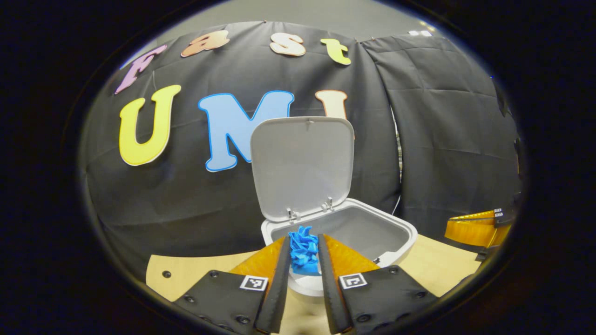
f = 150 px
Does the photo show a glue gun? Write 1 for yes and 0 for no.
0
